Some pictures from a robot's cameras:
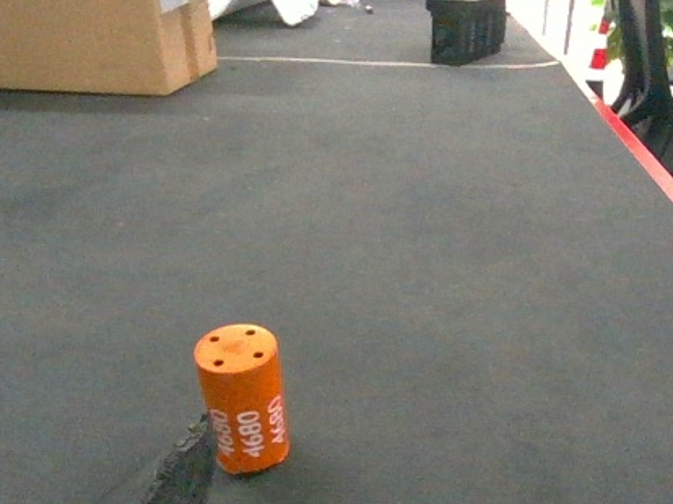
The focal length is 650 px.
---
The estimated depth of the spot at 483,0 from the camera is 56.4 inches.
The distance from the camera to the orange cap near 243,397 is 13.7 inches.
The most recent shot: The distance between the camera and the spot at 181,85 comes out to 49.3 inches.
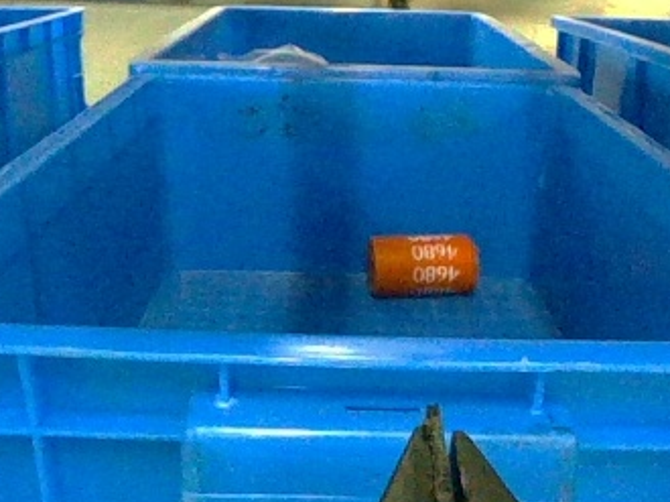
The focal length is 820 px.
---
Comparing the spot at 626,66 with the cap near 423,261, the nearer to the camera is the cap near 423,261.
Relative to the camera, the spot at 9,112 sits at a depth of 32.3 inches.
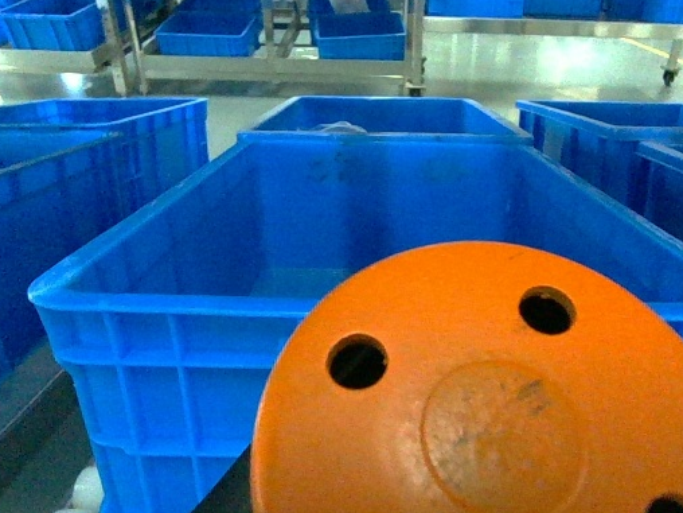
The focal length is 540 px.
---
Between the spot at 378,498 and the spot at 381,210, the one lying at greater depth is the spot at 381,210.
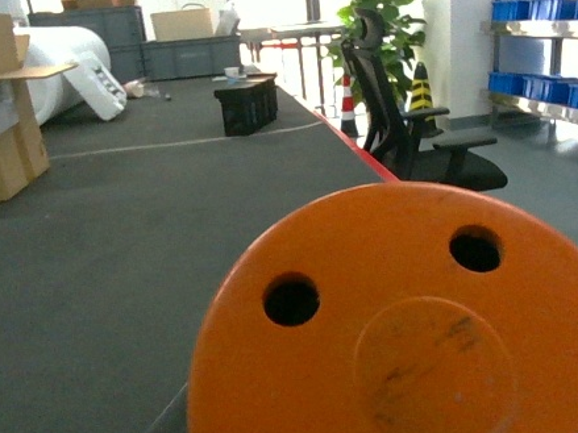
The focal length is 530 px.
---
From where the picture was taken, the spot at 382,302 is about 2.9 inches away.
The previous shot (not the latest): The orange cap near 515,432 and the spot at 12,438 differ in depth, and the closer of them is the orange cap near 515,432.
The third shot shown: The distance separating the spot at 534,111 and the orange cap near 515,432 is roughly 37.7 inches.
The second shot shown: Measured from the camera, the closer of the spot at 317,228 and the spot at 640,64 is the spot at 317,228.
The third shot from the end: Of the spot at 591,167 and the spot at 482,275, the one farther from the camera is the spot at 482,275.
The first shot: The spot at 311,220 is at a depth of 28.3 inches.
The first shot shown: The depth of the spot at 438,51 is 56.9 inches.
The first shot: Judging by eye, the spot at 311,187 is 31.8 inches from the camera.
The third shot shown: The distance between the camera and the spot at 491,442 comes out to 2.5 inches.
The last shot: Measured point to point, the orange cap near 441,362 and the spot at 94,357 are 22.6 inches apart.
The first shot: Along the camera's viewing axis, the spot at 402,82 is 51.4 inches out.
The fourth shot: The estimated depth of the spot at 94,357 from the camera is 22.7 inches.
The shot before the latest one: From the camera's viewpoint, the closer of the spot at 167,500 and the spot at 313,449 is the spot at 313,449.
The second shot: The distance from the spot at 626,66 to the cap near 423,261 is 14.0 inches.
